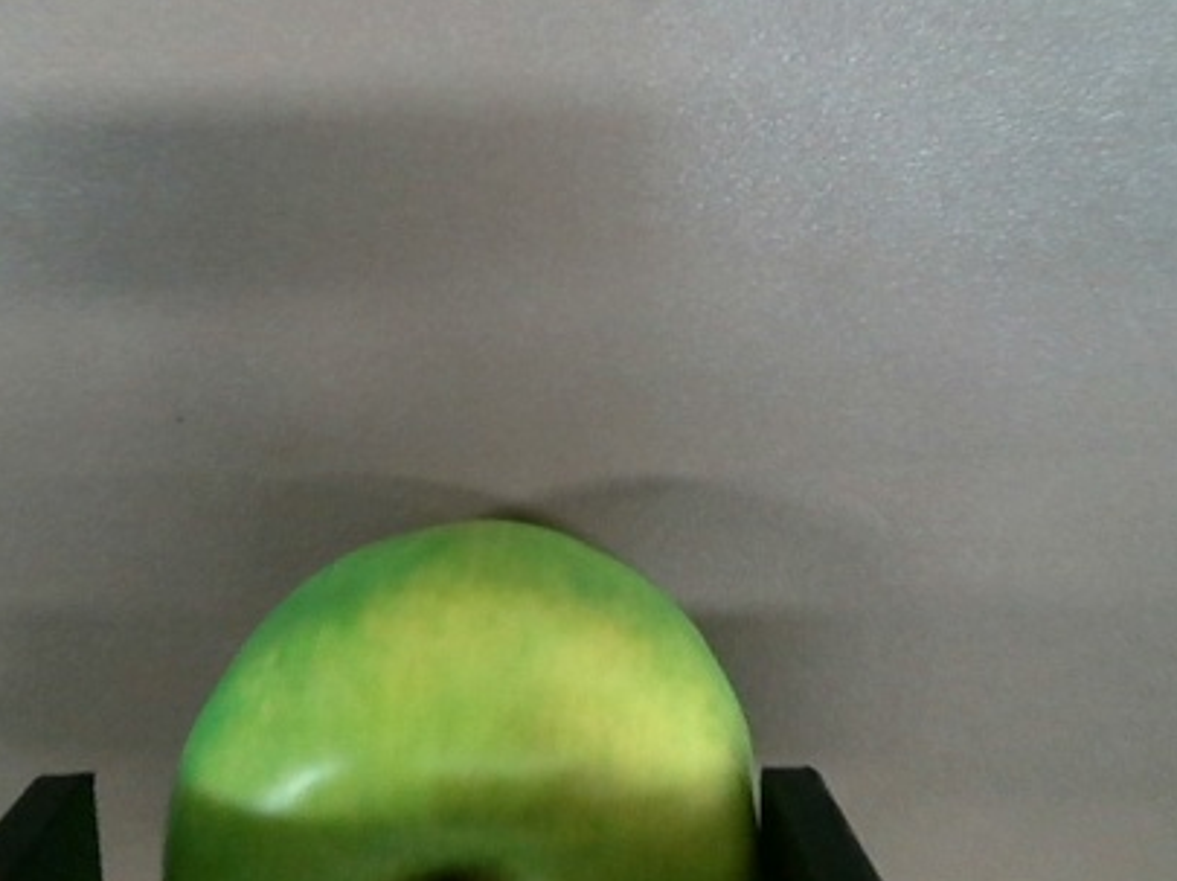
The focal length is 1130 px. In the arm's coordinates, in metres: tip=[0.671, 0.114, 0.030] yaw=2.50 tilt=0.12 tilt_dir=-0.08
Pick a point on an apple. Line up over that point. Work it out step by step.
Apple: pixel (460, 812)
Going straight down, the gripper lands at: (429, 792)
Gap right in the image: about 0.010 m
Gap up in the image: about 0.019 m
Image right, in the arm's axes = (cos(yaw), sin(yaw)) = (cos(2.50), sin(2.50)) = (-0.801, 0.598)
Image up, in the arm's axes = (-sin(yaw), cos(yaw)) = (-0.598, -0.801)
Move = gap right * image right + gap up * image up = 0.010 * (-0.801, 0.598) + 0.019 * (-0.598, -0.801) = (-0.019, -0.009) m
Goal = tip + move = (0.671, 0.114) + (-0.019, -0.009) = (0.652, 0.105) m
Distance to move = sqrt((-0.019)^2 + (-0.009)^2) = 0.021 m
Lined up already (within 0.02 m)? 0.021 >= 0.02, so no
